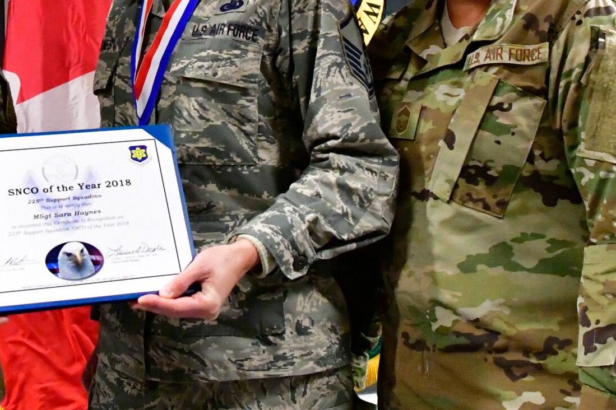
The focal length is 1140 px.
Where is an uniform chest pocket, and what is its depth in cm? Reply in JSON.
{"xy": [486, 144], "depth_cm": 169.3}
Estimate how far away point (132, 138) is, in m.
1.675
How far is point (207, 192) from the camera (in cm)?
176.0
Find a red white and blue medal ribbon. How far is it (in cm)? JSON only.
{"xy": [177, 10], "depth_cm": 183.6}
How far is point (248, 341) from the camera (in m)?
1.684
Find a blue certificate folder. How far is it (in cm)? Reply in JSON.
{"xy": [63, 218], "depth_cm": 159.4}
